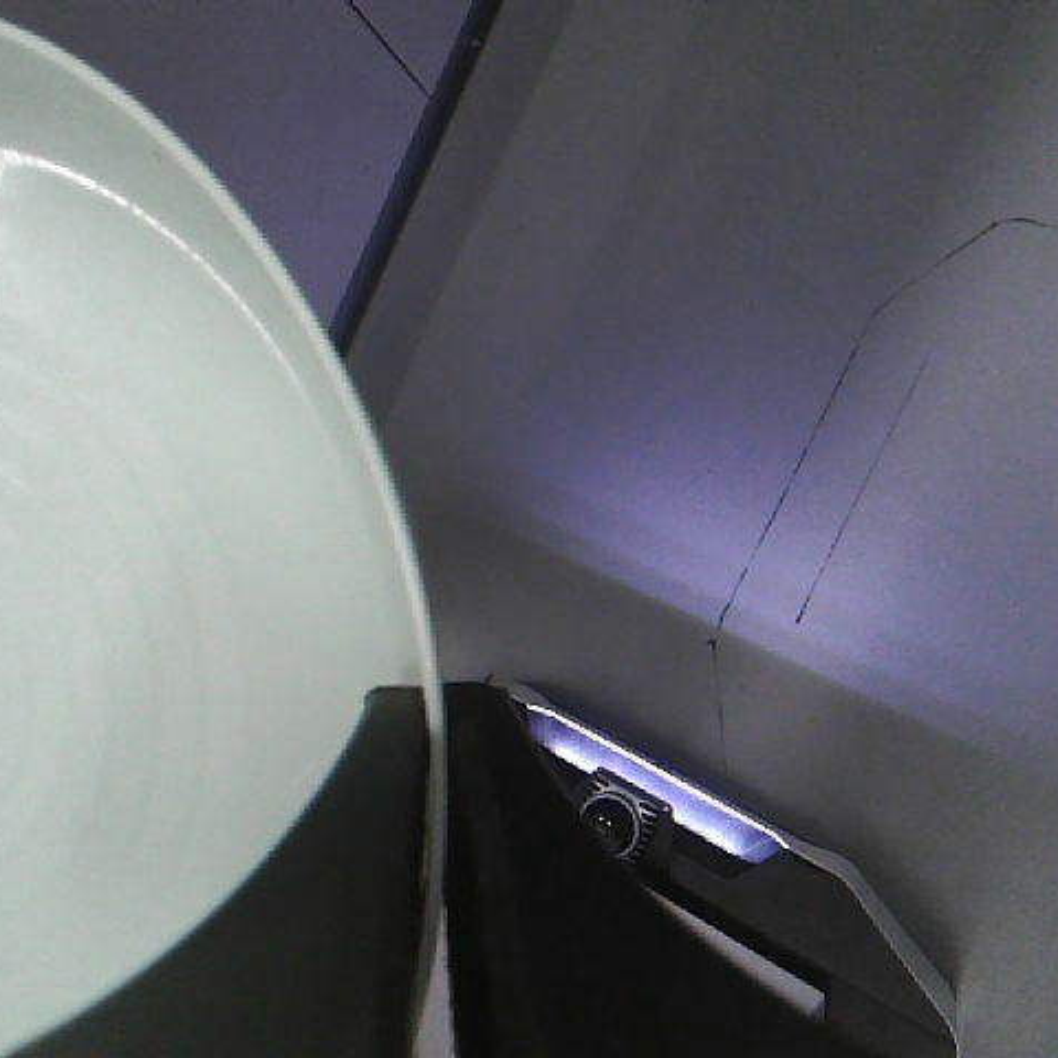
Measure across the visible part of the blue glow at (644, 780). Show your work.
Actual span ≈ 27.0 cm
Endpoints: (527, 714), (775, 854)
Span in pixels = sqrt((775 - 527)^2 + (854 - 714)^2) = 285 px
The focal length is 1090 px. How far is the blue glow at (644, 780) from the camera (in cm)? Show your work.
Depth = focal length * actual span / span in pixels = 1090 * 27.0 / 285 = 103.3 cm
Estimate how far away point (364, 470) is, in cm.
13.8
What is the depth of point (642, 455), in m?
1.122
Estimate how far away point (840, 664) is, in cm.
101.6
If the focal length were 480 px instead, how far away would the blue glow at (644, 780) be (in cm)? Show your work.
Depth = focal length * actual span / span in pixels = 480 * 27.0 / 285 = 45.5 cm
